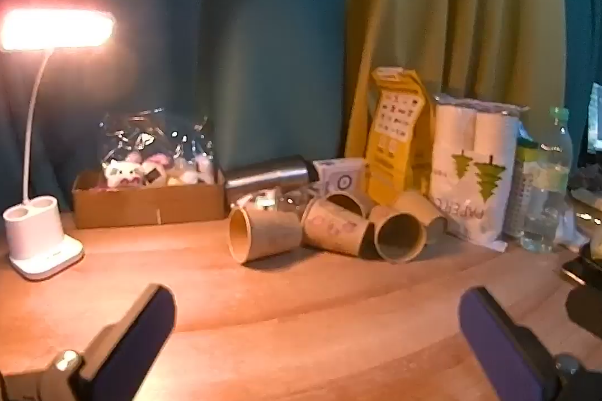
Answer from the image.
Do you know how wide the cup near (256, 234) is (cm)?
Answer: I'd say 6.0 cm.
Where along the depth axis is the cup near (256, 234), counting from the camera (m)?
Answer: I'd say 0.420 m.
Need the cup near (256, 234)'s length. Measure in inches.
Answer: I'd put the cup near (256, 234) at 4.0 in.
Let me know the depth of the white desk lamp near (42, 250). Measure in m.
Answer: 0.352 m.
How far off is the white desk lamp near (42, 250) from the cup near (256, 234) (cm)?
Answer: It's about 30.2 cm.
